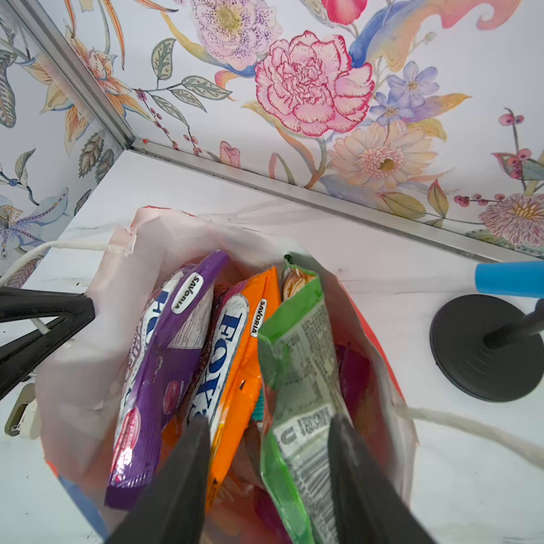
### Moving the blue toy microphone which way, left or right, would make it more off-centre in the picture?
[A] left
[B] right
[B] right

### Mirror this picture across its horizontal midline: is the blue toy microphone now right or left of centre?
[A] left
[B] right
[B] right

